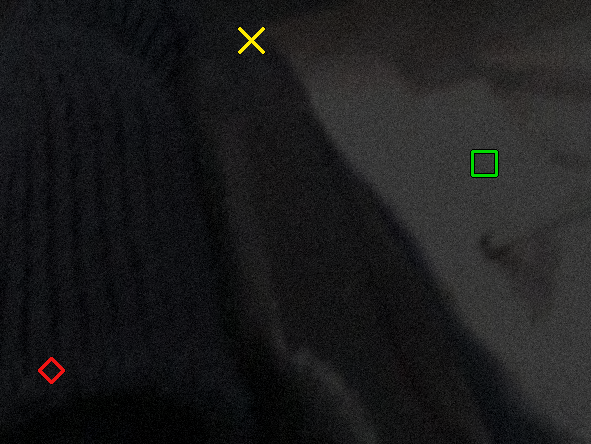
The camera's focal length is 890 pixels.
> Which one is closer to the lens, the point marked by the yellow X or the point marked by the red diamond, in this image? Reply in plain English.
Checking the point marked by the yellow X against the point marked by the red diamond, the one with less depth is the point marked by the red diamond.
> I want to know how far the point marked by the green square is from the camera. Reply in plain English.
The point marked by the green square is at a depth of 1081 mm.
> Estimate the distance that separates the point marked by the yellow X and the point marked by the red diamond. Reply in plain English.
As the crow flies, the point marked by the yellow X to the point marked by the red diamond is 40 mm.
